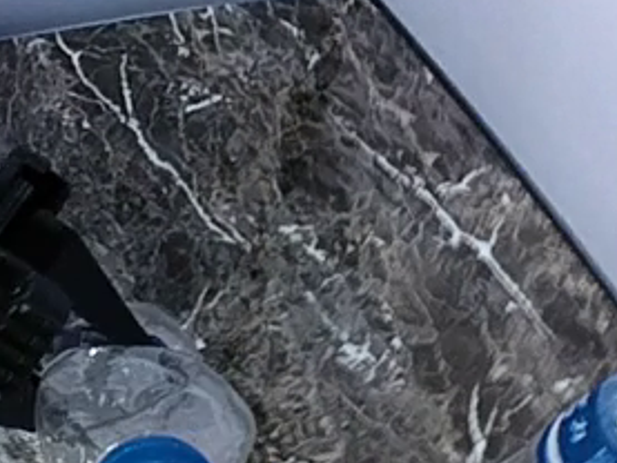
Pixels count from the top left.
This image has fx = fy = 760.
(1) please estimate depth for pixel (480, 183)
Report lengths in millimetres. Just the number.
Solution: 689
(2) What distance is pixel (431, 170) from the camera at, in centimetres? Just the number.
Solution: 68.3
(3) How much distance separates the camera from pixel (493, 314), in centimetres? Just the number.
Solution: 59.9
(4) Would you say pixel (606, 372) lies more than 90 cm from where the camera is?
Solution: No
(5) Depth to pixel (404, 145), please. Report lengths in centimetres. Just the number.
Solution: 69.4
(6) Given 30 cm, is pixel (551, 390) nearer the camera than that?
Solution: No
